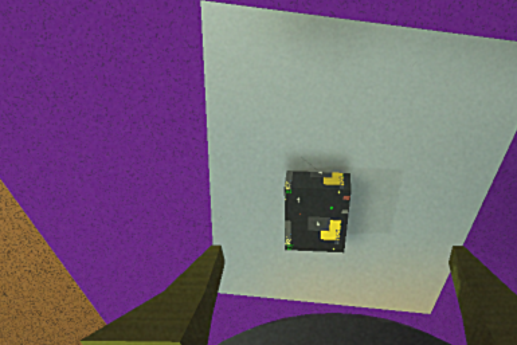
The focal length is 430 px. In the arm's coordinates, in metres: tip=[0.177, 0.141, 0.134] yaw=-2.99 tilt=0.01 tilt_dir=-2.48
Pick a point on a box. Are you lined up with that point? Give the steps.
Box: pixel (316, 211)
Going straight down, the gripper lands at: (332, 85)
Gap right in the picture ≈ -0.013 m
Gap up in the picture ≈ -0.086 m
Picture right, in the arm's axes = (cos(yaw), sin(yaw)) = (cos(-2.99), sin(-2.99)) = (-0.989, -0.151)
Picture up, in the arm's axes = (-sin(yaw), cos(yaw)) = (0.151, -0.989)
Move = gap right × picture right + gap up × picture up = -0.013 × (-0.989, -0.151) + (-0.086) × (0.151, -0.989) = (0.000, 0.087) m
New position = tip + move = (0.177, 0.141) + (0.000, 0.087) = (0.177, 0.228) m
Length of the move = √(0.000² + 0.087²) = 0.087 m
Lined up (within 0.02 m)? 0.087 ≥ 0.02, so no
